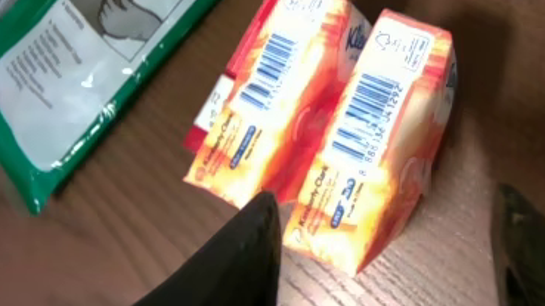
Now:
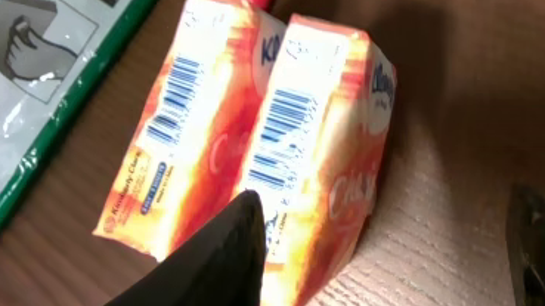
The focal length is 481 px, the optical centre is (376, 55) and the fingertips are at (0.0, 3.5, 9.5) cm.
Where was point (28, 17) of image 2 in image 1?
out of view
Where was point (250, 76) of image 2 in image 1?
[336, 58]
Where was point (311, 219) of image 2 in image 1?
[384, 191]
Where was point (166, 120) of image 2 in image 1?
[258, 88]
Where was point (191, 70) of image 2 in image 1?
[286, 47]
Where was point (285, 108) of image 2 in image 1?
[370, 91]
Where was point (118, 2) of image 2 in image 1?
out of view
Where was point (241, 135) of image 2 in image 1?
[318, 111]
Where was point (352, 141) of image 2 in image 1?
[425, 127]
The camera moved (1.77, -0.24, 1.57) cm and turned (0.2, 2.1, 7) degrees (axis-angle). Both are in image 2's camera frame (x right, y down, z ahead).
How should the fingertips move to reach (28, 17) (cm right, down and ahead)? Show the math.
In image 1: out of view, so can't triangulate
Depth ≈ 19.9 cm
Right of the camera ≈ -14.6 cm
Down from the camera ≈ -1.6 cm
Offset = (right, down, depth) − fingertips = (-14.6, -1.6, 19.9) − (0.0, 3.5, 9.5) = (-14.6, -5.1, 10.4) cm
Would the fingertips close on that exact spot? no
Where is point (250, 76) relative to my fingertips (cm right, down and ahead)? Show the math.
In image 1: (336, 58)
Lens distortion: small
With the camera's turn undone = (336, 58) rotated by (-0.2, -2.1, -7) degrees = (319, 66)
Shift in x = 319 − 250 = 69 px
Pixels from centre = 319 − 376 = -57 px
Depth = (focal length × move right − pixels from centre × move ahead) ÷ shift = (481 × 1.77 − (-57) × 1.57) ÷ 69 = (851.37 − (-89.49)) ÷ 69 = 940.86 ÷ 69 = 13.6 cm
Right of the camera = (x − centre x) × depth ÷ focal length = (250 − 376) × 13.6 ÷ 481 = -3.6 cm
Down from the camera = (y − centre y) × depth ÷ focal length = (76 − 55) × 13.6 ÷ 481 = 0.6 cm
Offset = (right, down, depth) − fingertips = (-3.6, 0.6, 13.6) − (0.0, 3.5, 9.5) = (-3.6, -2.9, 4.1) cm
Would the fingertips close on that exact spot? no
